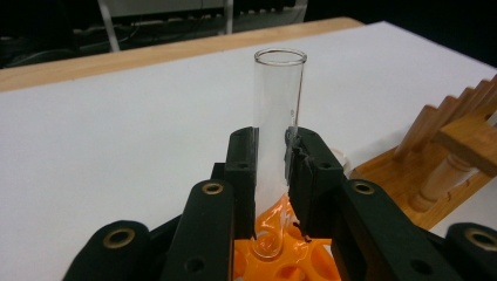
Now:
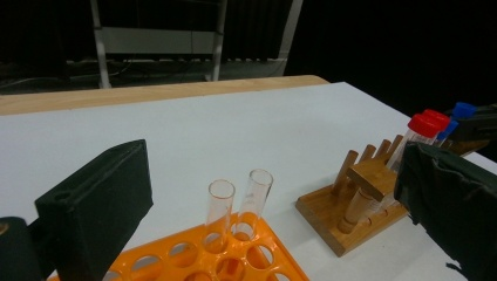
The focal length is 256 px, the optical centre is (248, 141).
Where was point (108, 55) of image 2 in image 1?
[114, 19]
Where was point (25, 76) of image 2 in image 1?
[36, 50]
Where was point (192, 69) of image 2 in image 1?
[203, 27]
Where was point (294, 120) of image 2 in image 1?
[332, 71]
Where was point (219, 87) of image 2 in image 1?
[238, 40]
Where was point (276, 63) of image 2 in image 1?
[293, 12]
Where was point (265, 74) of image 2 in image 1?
[281, 25]
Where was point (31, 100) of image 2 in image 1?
[31, 72]
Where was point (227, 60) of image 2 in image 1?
[240, 13]
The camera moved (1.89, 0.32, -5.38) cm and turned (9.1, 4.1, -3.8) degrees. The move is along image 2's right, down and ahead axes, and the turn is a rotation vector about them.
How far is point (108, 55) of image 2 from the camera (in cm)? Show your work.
Same point in image 1: (114, 19)
Lens distortion: small
Corrected for the turn = (114, 19) rotated by (-9.1, -4.1, 3.8) degrees = (106, 53)
Disparity in x = 106 - 108 = -2 px, too small to triangulate
Depth by eye ≈ 195.7 cm
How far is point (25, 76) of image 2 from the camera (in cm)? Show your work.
Same point in image 1: (36, 50)
Lens distortion: small
Corrected for the turn = (36, 50) rotated by (-9.1, -4.1, 3.8) degrees = (20, 75)
Disparity in x = 20 - 25 = -5 px, too small to triangulate
Depth by eye ≈ 160.8 cm
